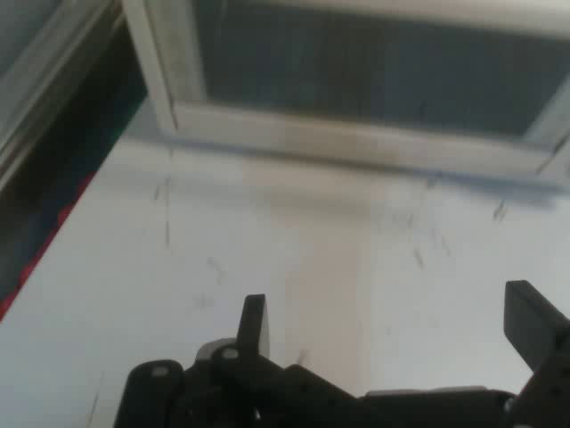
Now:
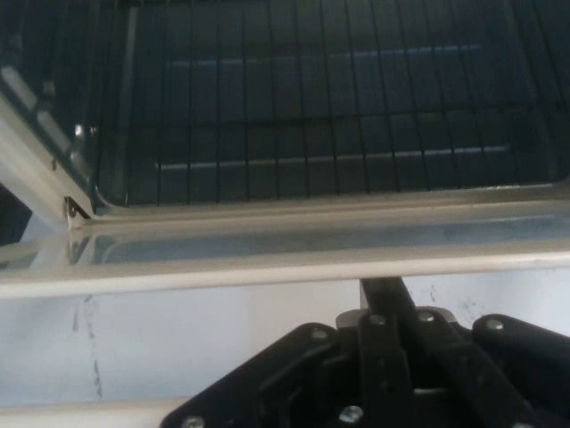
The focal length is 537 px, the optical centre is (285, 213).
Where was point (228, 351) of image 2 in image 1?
[263, 232]
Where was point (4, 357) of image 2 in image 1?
[108, 207]
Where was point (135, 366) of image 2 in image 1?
[198, 229]
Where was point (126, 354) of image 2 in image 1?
[193, 220]
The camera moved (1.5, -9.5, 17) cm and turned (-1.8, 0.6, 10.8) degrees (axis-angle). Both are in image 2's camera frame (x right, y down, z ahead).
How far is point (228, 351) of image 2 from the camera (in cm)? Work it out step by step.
Match in image 1: (263, 232)
Lens distortion: small
With the camera's turn undone = (263, 232) rotated by (1.8, -0.6, -10.8) degrees = (260, 220)
Disparity in y = 220 - 351 = -131 px
Pixels from centre = 220 - 213 = 7 px
Depth = (focal length * move down - pixels from centre * move ahead) / disparity = (537 * (-9.5) - 7 * 17) / (-131) = (-5101.5 - 119) / (-131) = -5220.5 / (-131) = 39.9 cm
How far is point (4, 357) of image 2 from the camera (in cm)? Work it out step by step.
Match in image 1: (108, 207)
Lens distortion: small
With the camera's turn undone = (108, 207) rotated by (1.8, -0.6, -10.8) degrees = (102, 224)
Disparity in y = 224 - 357 = -133 px
Pixels from centre = 224 - 213 = 11 px
Depth = (focal length * move down - pixels from centre * move ahead) / disparity = (537 * (-9.5) - 11 * 17) / (-133) = (-5101.5 - 187) / (-133) = -5288.5 / (-133) = 39.8 cm
